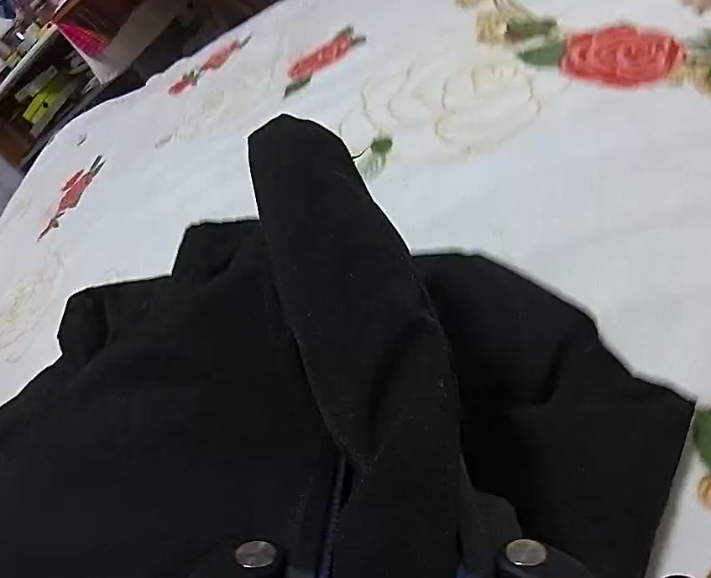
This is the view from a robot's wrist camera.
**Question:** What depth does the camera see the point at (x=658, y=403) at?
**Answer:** Approx. 0.159 meters

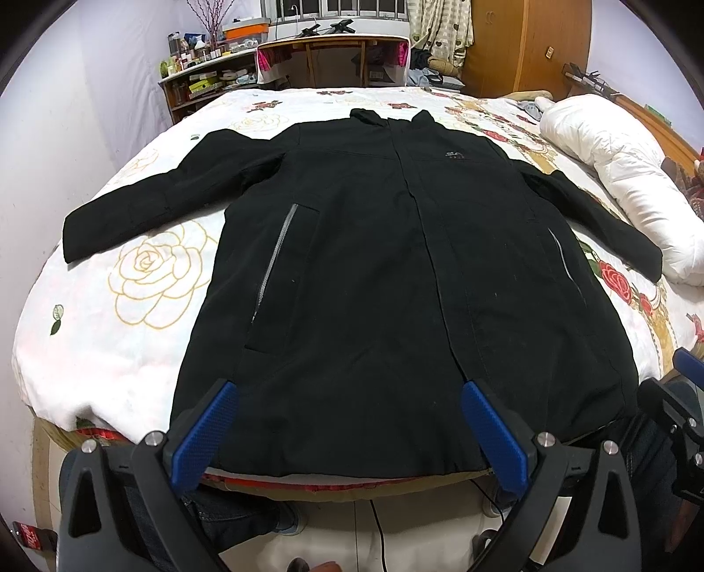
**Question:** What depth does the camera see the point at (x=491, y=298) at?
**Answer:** Approx. 0.228 meters

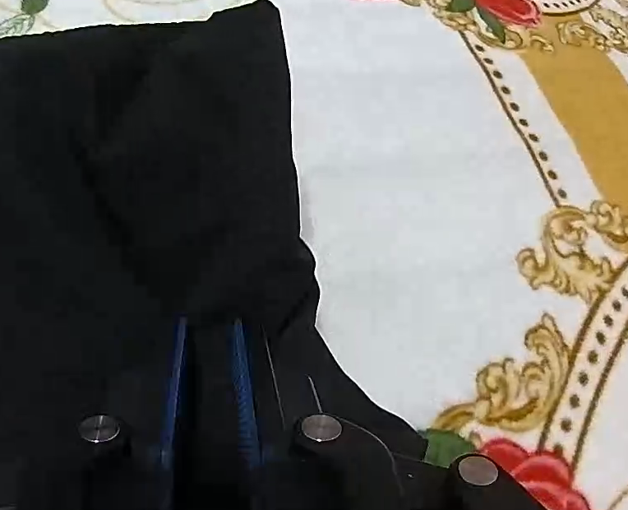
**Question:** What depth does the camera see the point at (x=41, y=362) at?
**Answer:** Approx. 0.140 meters

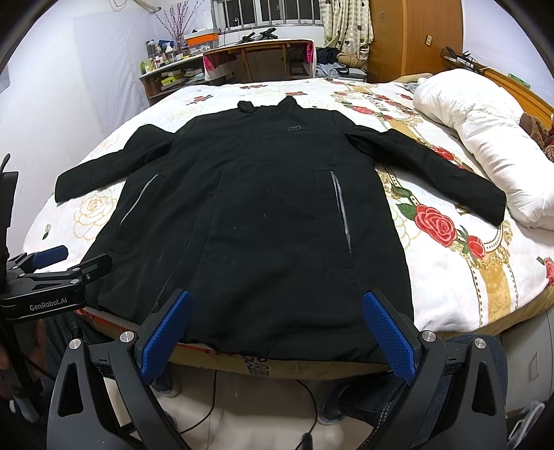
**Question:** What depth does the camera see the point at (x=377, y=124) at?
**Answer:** Approx. 0.584 meters

